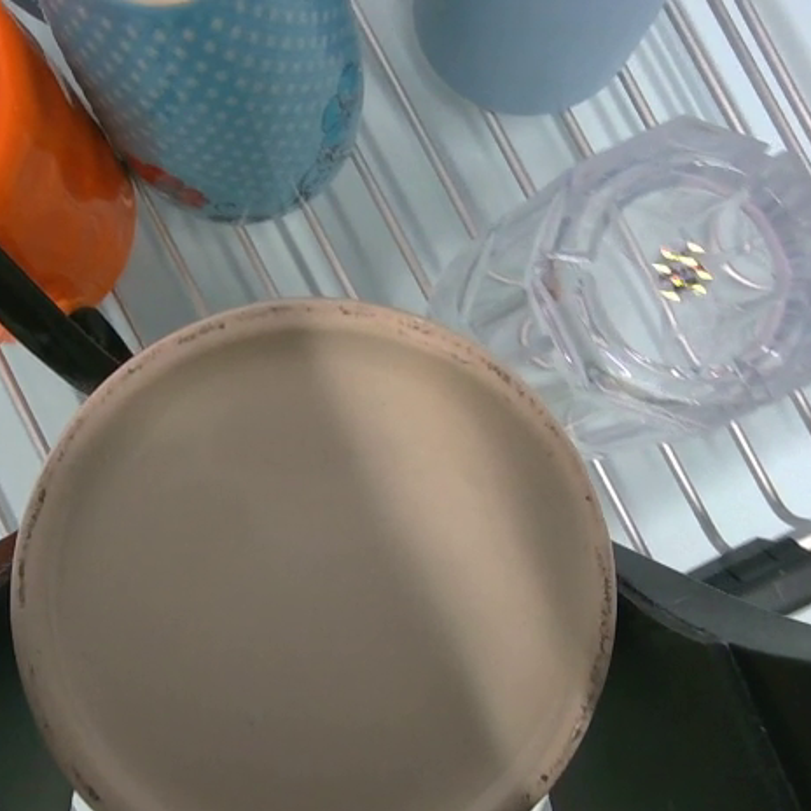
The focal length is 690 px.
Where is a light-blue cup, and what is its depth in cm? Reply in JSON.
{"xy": [516, 56], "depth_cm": 19.9}
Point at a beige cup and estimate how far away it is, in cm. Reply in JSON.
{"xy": [315, 595], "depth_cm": 9.0}
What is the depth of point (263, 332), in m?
0.086
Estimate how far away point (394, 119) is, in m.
0.269
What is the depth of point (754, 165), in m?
0.141
